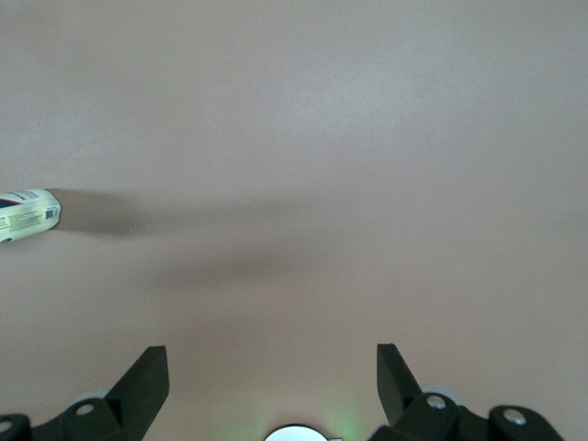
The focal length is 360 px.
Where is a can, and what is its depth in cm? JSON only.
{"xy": [29, 211], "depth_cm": 51.6}
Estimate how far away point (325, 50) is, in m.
0.546
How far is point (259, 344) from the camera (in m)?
0.656
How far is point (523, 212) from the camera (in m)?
0.593
